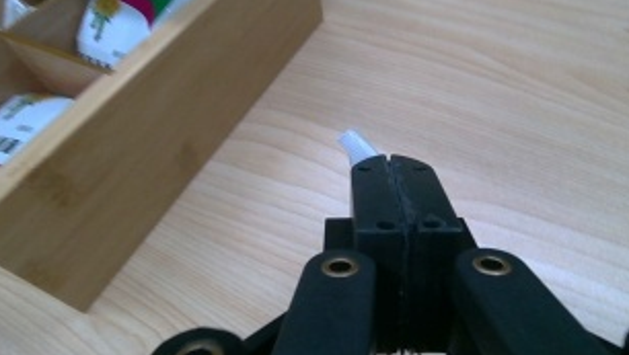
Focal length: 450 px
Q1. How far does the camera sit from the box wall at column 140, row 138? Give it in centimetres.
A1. Estimated at 20.3cm.

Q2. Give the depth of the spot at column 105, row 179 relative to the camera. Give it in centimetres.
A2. Close to 19.4cm.

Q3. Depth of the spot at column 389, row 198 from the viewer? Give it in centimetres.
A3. 9.1cm.

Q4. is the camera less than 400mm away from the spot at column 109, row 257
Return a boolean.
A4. true

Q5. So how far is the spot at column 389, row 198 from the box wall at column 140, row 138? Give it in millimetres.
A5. About 147mm.

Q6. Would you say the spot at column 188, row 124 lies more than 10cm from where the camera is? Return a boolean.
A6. true

